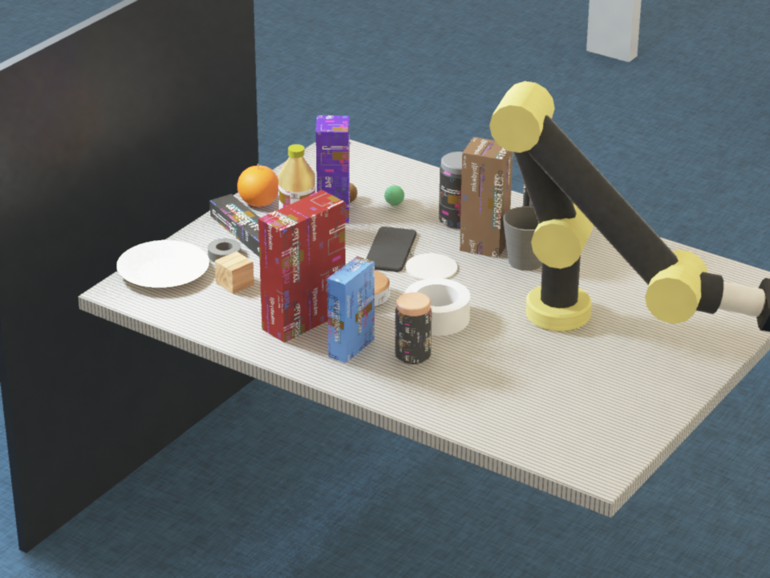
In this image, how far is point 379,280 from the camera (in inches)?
145.69

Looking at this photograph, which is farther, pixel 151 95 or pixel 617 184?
pixel 617 184

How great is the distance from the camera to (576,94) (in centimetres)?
596.6

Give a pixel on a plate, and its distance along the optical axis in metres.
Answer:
(163, 263), 3.809 metres

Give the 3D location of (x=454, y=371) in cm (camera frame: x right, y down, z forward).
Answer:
(11.9, 14.0, 351.3)

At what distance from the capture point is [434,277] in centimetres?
377.1

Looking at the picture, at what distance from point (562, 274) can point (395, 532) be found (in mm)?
868

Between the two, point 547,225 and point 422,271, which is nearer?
point 547,225

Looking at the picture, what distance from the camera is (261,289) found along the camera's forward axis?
3578 mm

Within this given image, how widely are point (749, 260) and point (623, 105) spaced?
2.962 ft

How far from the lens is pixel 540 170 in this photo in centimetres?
349.7

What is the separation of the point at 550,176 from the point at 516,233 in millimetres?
299

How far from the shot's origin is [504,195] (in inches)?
149.43

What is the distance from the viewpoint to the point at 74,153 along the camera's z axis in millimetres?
3902

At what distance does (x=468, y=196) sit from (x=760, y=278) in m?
0.557

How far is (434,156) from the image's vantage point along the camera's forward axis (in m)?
5.634

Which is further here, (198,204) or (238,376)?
(238,376)

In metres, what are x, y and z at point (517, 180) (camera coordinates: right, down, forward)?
(0.356, -0.292, 5.517)
